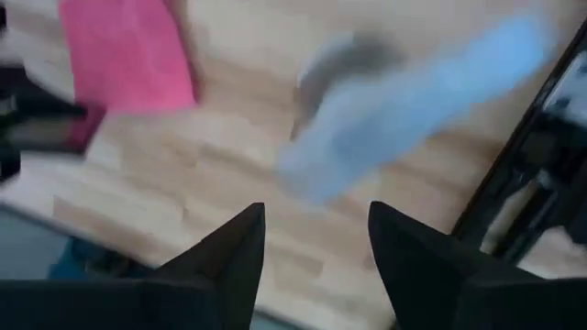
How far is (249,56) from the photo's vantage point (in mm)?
333

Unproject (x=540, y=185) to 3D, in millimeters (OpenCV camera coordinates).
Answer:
(262, 20, 309)

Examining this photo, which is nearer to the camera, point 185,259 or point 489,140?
point 185,259

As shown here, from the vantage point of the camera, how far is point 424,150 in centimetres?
33.5

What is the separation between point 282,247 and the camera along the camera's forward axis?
415 mm

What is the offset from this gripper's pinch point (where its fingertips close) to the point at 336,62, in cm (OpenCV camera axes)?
(3.8, -13.0, 21.0)

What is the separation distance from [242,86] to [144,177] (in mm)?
197

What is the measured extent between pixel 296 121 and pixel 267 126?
0.119ft

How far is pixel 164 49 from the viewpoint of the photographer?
334 mm

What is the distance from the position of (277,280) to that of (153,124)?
10.89 inches

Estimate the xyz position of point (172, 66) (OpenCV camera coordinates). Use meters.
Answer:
(-0.135, -0.114, 0.339)

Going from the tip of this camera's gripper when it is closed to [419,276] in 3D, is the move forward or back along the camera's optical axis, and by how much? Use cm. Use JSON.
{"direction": "back", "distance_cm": 3.6}

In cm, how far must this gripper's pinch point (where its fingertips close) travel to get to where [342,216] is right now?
28.3

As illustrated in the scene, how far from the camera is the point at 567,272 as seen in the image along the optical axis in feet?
1.098

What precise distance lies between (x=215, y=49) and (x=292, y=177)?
174 millimetres

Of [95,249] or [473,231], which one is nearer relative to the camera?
[473,231]

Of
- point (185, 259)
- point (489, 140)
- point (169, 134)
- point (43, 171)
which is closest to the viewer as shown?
point (185, 259)

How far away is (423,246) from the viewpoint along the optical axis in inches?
2.81

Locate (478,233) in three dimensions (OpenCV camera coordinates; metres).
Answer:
(0.210, 0.075, 0.332)

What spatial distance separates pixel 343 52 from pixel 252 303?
0.287m

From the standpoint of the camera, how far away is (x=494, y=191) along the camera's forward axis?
1.051ft

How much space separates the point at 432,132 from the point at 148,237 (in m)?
0.421

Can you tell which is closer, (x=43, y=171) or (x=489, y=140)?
(x=489, y=140)

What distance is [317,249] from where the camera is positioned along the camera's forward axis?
0.406 meters

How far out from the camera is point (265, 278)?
0.439 metres

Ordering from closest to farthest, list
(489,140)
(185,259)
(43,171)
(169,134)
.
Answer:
(185,259), (489,140), (169,134), (43,171)

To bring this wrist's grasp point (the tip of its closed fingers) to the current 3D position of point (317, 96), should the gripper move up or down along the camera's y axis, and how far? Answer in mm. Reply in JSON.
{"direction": "up", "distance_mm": 97}
